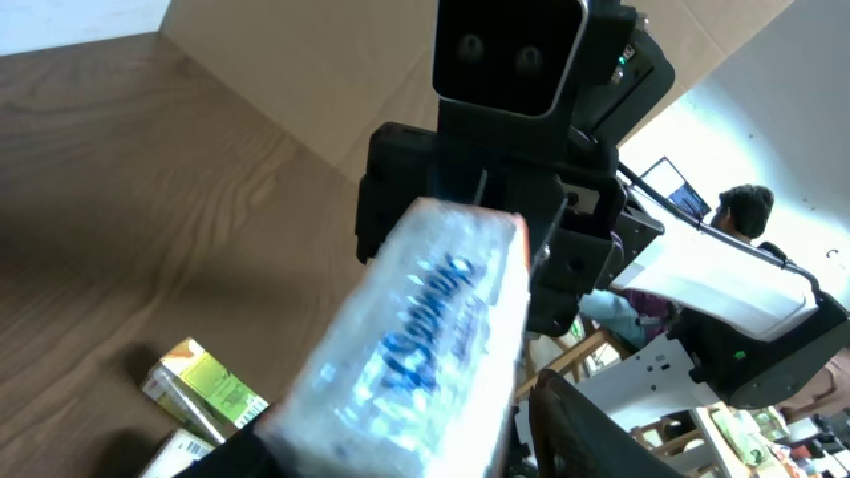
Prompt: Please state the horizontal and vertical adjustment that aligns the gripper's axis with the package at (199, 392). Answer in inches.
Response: Left: 8 inches, down: 9 inches.

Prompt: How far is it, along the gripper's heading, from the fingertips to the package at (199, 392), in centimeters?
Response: 22 centimeters.

